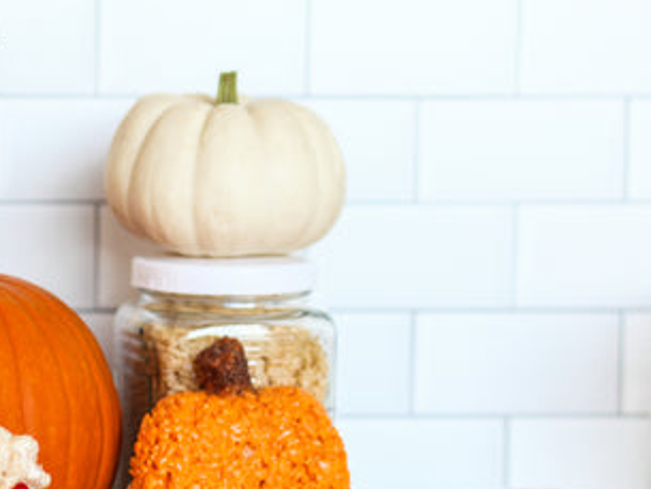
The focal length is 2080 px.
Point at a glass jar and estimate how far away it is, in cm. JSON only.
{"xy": [205, 319], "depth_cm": 111.1}
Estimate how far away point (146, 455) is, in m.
1.053
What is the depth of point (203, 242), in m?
1.113
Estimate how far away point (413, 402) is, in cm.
126.5
